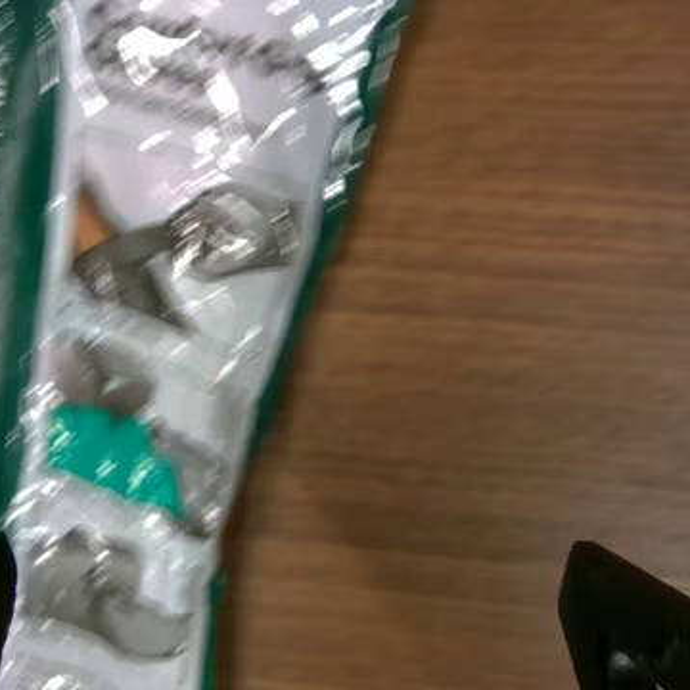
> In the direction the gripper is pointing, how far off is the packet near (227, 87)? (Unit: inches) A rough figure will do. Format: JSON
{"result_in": 3}
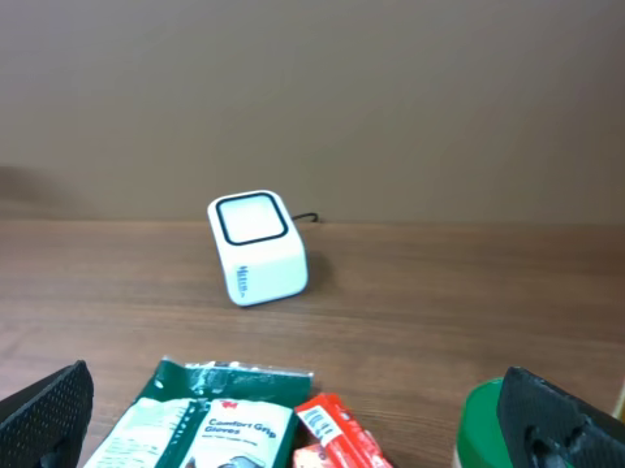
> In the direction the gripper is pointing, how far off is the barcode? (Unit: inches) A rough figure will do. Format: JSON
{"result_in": 5}
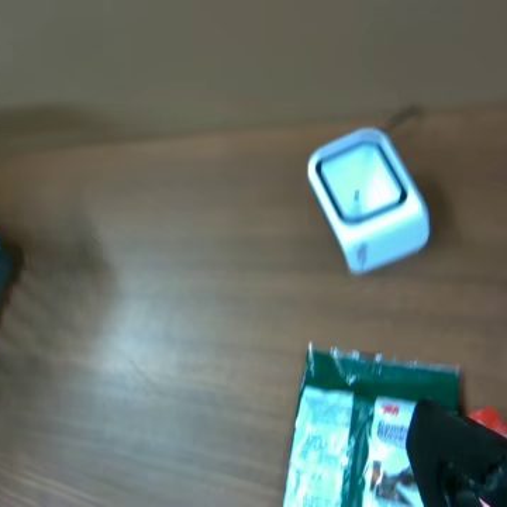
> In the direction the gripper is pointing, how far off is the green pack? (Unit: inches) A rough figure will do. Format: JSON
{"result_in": 11}
